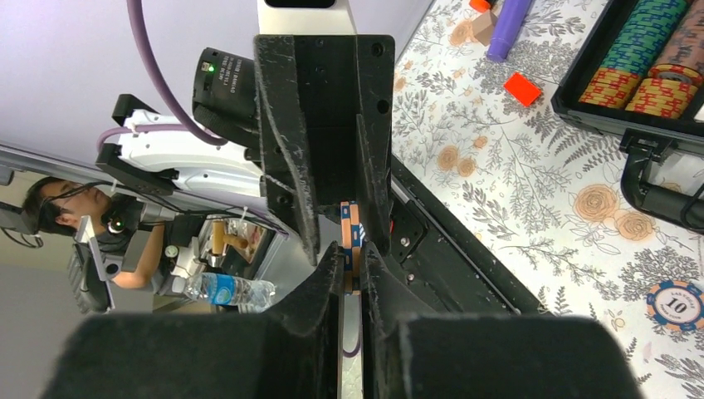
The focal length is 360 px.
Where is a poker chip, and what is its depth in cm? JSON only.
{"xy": [673, 298], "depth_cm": 29.6}
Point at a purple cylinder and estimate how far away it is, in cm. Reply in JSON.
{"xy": [500, 53], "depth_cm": 48.7}
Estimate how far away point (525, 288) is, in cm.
39.7
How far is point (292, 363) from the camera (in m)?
0.040
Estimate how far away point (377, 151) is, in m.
0.182
